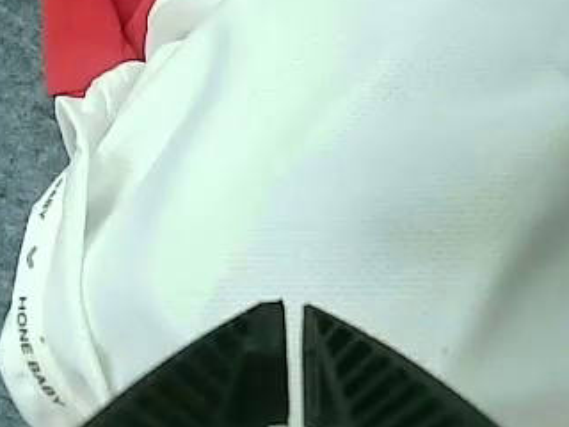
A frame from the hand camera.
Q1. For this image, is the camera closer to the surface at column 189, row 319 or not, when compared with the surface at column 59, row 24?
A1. yes

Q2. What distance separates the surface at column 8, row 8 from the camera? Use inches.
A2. 10.0 inches

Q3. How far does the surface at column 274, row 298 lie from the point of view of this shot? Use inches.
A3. 6.0 inches

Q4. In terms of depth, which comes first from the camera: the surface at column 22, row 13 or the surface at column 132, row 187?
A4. the surface at column 132, row 187

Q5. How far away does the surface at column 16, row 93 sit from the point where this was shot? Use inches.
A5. 10.2 inches

